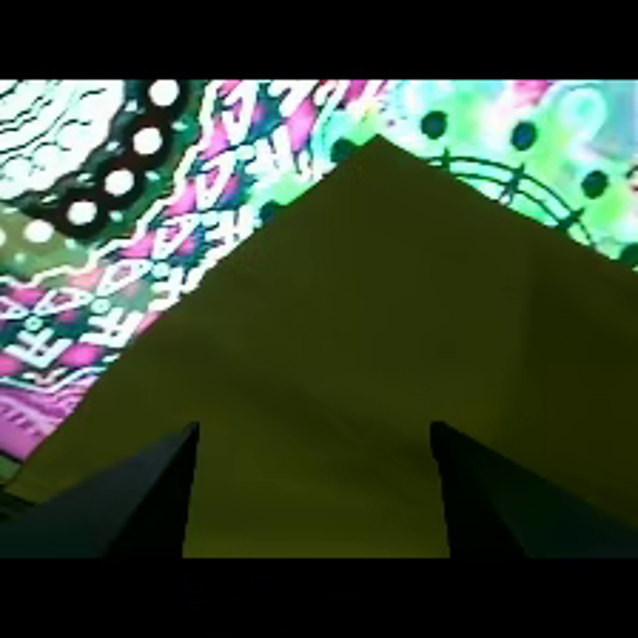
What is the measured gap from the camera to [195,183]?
0.266m

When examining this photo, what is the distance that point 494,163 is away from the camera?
0.255m

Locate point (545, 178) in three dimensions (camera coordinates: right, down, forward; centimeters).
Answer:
(9.2, -5.7, 25.5)

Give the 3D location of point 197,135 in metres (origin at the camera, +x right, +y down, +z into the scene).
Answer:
(-0.038, -0.074, 0.260)

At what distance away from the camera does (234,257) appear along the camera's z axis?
0.897 ft

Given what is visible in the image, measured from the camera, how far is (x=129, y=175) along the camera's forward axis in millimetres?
267

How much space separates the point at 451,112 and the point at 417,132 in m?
0.014

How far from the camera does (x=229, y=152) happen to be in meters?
0.261

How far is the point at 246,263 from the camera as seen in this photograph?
10.76 inches

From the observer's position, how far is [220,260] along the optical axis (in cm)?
27.5

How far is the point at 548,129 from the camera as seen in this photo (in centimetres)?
25.0

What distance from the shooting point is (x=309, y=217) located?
266 mm

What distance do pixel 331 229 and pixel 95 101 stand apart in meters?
0.102

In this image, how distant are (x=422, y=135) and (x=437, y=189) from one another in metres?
0.021

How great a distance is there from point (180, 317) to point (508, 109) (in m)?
0.149

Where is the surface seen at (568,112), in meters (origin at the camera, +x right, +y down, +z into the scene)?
(0.098, -0.079, 0.247)

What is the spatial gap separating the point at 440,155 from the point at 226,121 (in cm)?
8.1

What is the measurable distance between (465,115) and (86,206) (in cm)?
15.0
